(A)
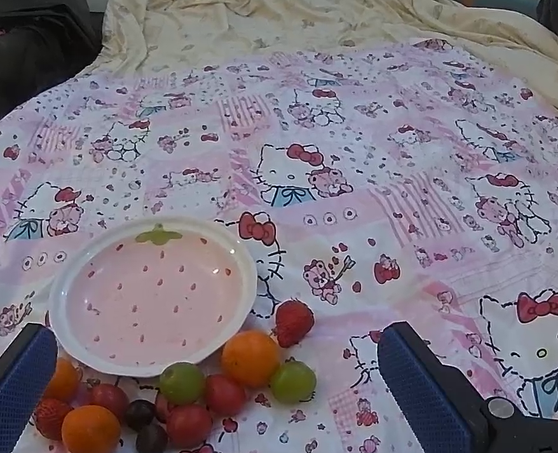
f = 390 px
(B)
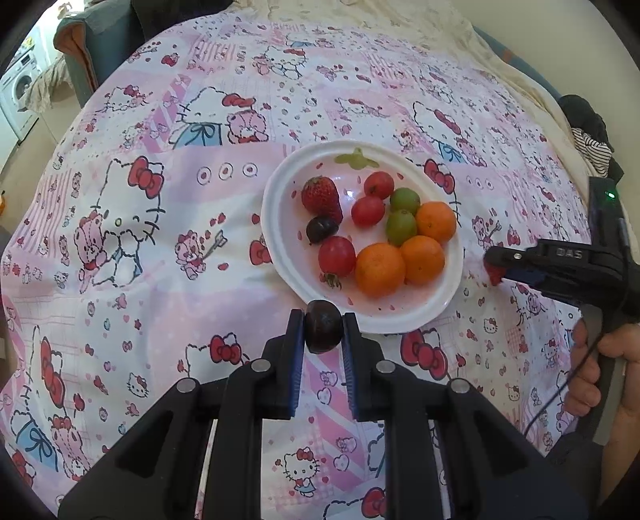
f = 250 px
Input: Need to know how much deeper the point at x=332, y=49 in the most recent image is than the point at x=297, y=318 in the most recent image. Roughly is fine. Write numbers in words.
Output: twenty-six centimetres
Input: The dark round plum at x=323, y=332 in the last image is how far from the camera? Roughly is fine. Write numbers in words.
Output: eleven centimetres
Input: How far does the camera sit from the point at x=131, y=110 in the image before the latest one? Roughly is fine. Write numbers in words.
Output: sixty-eight centimetres
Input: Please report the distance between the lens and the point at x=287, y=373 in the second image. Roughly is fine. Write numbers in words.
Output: eight centimetres
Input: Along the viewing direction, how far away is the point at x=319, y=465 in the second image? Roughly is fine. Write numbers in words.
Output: twelve centimetres
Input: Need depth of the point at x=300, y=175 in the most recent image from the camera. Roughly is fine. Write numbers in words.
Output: twenty-two centimetres
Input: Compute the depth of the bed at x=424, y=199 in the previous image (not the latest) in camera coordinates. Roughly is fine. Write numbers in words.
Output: forty-two centimetres
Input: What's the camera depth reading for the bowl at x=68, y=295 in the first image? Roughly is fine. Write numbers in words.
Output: thirty-four centimetres
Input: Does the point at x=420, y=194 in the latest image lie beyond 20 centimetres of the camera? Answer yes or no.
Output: yes
